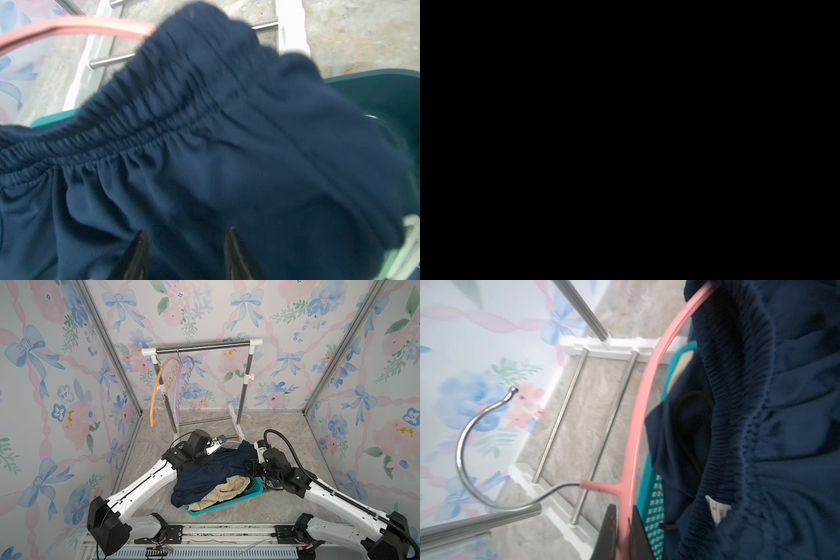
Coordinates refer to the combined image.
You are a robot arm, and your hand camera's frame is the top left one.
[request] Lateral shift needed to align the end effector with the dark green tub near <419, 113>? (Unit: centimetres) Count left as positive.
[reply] -21.6
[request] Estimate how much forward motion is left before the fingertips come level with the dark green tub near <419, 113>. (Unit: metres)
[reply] 0.110
